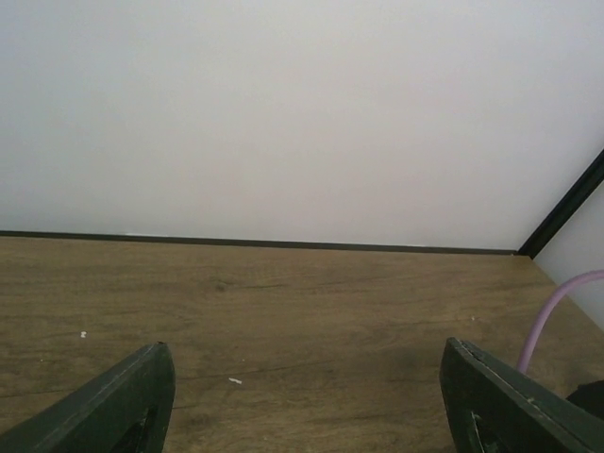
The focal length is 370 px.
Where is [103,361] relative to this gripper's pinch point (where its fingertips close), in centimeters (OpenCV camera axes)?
(-22.4, 11.1, 30.9)

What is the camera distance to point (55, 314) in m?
0.431

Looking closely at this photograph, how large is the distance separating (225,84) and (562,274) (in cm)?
84.8

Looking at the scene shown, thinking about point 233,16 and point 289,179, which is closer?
point 233,16

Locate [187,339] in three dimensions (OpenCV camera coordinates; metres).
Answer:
(-0.146, 0.135, 0.455)

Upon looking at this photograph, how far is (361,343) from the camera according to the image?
528mm

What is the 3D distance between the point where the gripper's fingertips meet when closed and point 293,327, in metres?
0.434

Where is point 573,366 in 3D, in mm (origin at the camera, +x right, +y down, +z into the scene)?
(448, 229, 611)

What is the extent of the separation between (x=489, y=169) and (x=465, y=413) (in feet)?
2.377

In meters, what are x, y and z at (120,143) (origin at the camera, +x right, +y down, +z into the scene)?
(-0.248, -0.115, 0.492)

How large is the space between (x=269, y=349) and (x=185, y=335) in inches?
4.21

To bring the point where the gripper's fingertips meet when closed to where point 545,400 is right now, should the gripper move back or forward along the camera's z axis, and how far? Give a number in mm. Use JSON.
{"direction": "back", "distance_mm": 34}

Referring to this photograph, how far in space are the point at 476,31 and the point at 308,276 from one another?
440mm

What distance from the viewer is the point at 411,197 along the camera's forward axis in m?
0.704

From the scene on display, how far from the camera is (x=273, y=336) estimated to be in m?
0.494

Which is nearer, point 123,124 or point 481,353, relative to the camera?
point 481,353

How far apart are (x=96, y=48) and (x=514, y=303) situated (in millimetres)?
784

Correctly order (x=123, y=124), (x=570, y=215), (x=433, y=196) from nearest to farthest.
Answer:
(x=123, y=124)
(x=433, y=196)
(x=570, y=215)

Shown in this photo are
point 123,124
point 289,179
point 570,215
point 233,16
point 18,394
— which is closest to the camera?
point 18,394

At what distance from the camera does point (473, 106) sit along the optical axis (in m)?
0.607

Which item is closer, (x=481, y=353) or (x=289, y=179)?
(x=481, y=353)

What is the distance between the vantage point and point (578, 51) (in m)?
0.592

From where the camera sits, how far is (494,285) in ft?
2.415

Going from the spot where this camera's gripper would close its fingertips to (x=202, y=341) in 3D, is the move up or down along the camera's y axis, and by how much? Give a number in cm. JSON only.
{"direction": "down", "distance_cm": 10.4}

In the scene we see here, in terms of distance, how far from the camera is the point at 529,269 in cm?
82.4

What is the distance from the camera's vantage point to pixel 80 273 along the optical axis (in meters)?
0.486

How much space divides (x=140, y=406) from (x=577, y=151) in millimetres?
915
